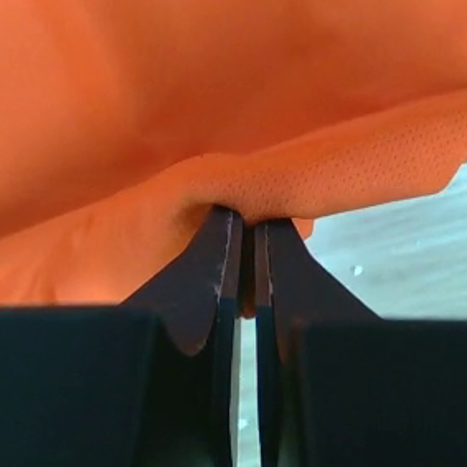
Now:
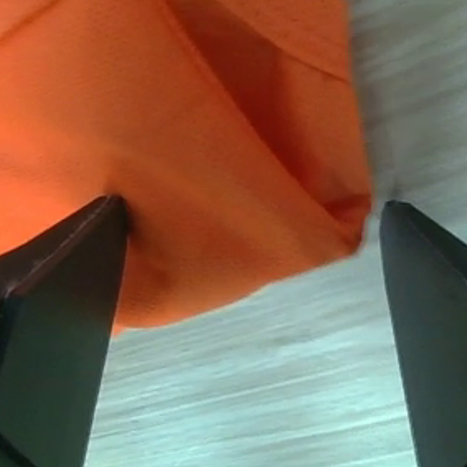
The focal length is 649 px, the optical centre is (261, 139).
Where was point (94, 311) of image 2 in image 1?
on the gripper
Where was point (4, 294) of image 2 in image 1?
on the gripper
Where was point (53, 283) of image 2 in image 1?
on the gripper
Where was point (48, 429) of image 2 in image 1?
on the gripper
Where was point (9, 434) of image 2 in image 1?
on the gripper
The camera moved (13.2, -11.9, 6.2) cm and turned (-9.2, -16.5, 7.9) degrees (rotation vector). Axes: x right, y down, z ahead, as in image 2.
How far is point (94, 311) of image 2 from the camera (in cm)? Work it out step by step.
Same point in image 1: it moves with the camera, so can't triangulate
Depth by eye ≈ 12.5 cm
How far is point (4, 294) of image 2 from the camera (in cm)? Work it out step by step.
Same point in image 1: it moves with the camera, so can't triangulate
Depth by eye ≈ 8.8 cm
